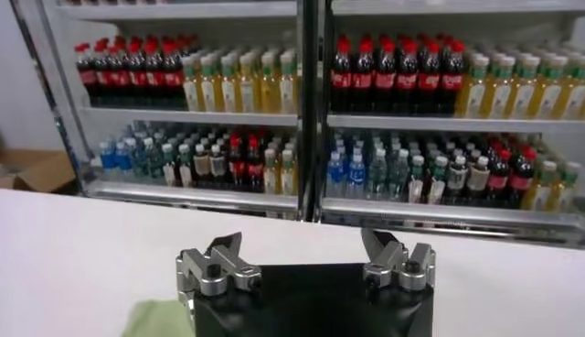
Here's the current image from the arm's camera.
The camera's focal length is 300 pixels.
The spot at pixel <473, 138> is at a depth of 120.7 centimetres.
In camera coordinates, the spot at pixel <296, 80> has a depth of 106.1 centimetres.
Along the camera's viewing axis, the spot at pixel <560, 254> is 34.5 centimetres out.
